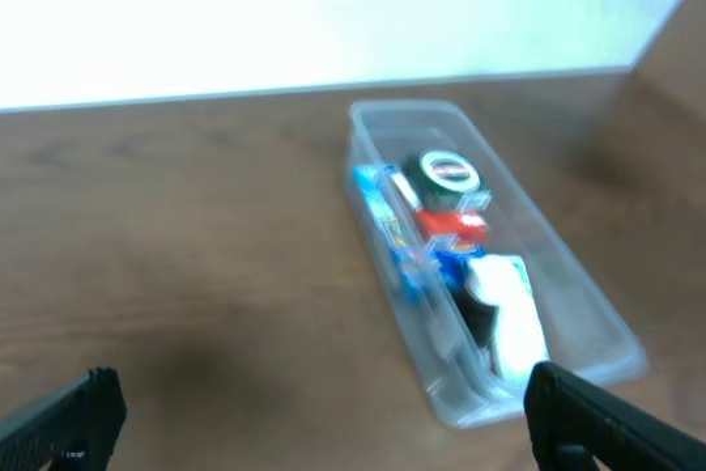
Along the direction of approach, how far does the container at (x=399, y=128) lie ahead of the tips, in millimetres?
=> The container at (x=399, y=128): 411 millimetres.
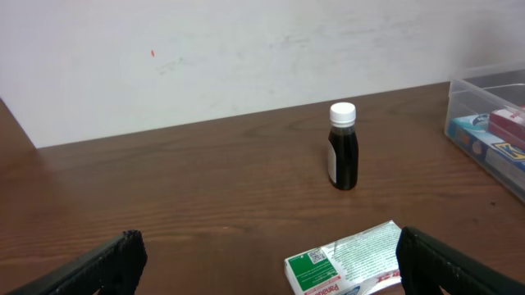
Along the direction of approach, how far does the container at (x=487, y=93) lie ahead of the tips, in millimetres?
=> The container at (x=487, y=93): 239 millimetres.
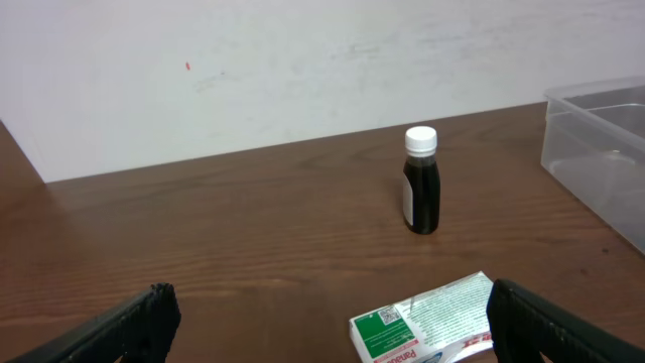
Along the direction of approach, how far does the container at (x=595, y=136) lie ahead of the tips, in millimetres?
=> The container at (x=595, y=136): 244 millimetres.
